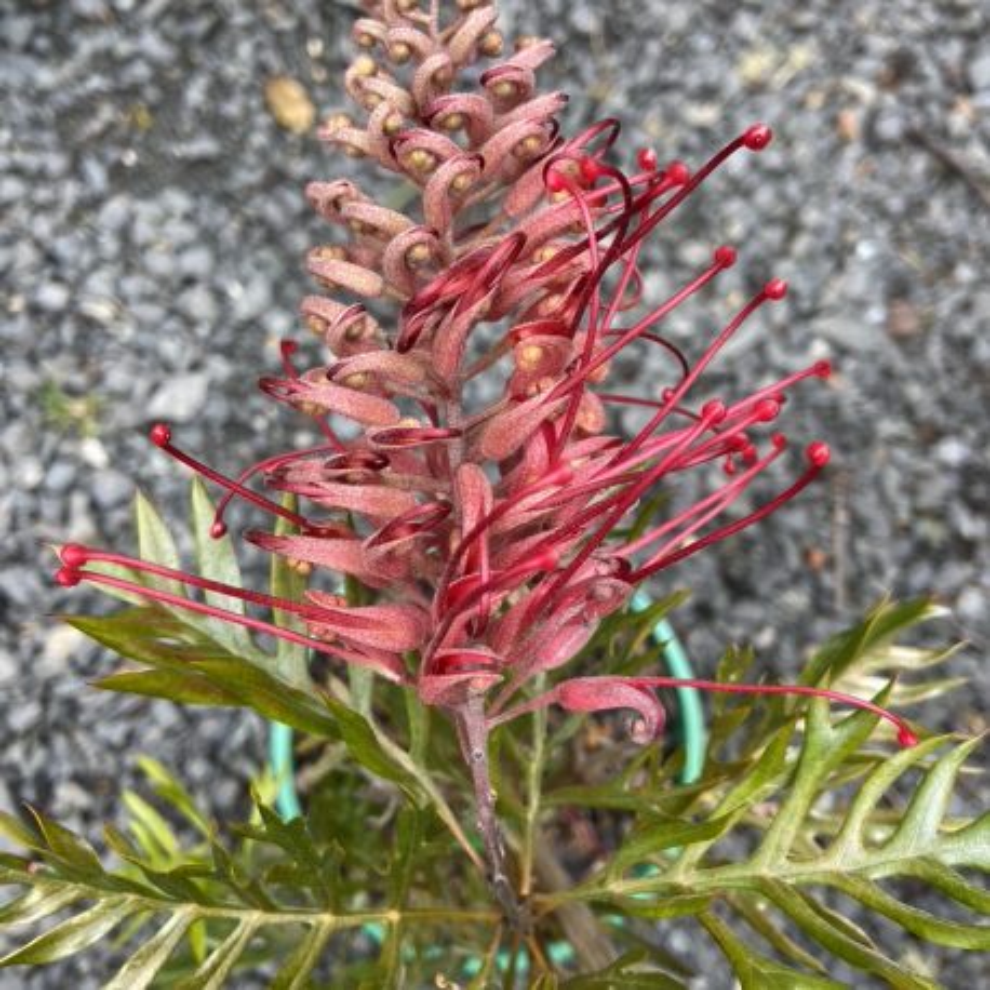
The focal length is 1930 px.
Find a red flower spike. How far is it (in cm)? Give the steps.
Pixel: (517, 459)
Endpoints: (478, 790), (543, 50)
Size in pixels = √((543 − 478)² + (790 − 50)²) = 743 px
Actual size ≈ 12.1 cm
Distance = focal length × actual size ÷ size in pixels = 1930 × 12.1 ÷ 743 = 31.4 cm
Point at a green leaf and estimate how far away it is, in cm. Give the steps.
Pixel: (286, 619)
Endpoints: (284, 496), (292, 684)
Size in pixels = √((292 − 284)² + (684 − 496)²) = 188 px
Actual size ≈ 3.6 cm
Distance = focal length × actual size ÷ size in pixels = 1930 × 3.6 ÷ 188 = 37.0 cm
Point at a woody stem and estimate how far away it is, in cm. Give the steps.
Pixel: (487, 811)
Endpoints: (467, 701), (515, 930)
Size in pixels = √((515 − 467)² + (930 − 701)²) = 234 px
Actual size ≈ 4.1 cm
Distance = focal length × actual size ÷ size in pixels = 1930 × 4.1 ÷ 234 = 33.8 cm
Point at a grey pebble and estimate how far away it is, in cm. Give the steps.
Pixel: (180, 398)
Endpoints: (148, 416), (208, 379)
Size in pixels = √((208 − 148)² + (416 − 379)²) = 70 px
Actual size ≈ 2.2 cm
Distance = focal length × actual size ÷ size in pixels = 1930 × 2.2 ÷ 70 = 60.7 cm
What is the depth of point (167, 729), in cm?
56.5
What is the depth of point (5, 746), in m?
0.560
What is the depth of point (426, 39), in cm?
31.2
